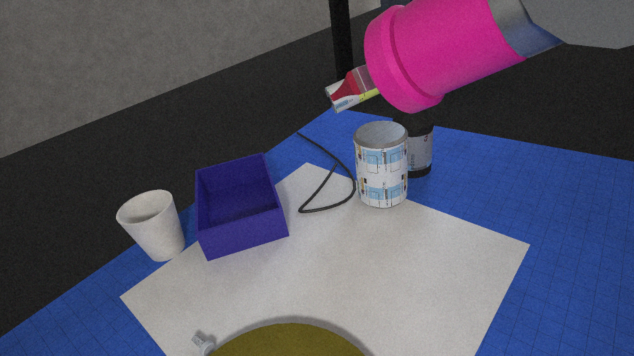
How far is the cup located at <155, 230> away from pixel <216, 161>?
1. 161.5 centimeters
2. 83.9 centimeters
1
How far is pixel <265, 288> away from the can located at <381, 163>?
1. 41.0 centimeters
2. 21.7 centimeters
2
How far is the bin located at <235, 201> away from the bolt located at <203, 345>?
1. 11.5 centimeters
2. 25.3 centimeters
2
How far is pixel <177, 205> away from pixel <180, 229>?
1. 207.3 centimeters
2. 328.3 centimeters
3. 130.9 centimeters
3
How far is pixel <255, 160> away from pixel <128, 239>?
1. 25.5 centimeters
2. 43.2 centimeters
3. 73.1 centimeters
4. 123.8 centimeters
4
